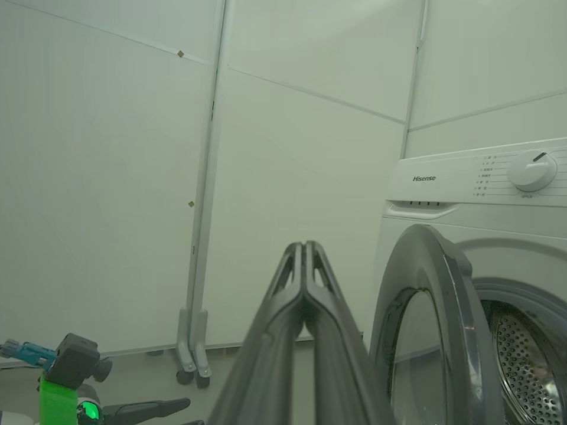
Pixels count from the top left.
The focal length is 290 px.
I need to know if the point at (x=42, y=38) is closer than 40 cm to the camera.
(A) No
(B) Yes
A

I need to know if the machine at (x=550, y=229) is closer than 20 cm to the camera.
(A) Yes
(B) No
B

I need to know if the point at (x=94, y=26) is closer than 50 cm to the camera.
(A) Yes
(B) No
B

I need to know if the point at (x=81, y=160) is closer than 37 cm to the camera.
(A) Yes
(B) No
B

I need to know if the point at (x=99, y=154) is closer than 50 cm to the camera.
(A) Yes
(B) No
B

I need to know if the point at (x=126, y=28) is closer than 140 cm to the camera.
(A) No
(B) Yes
B

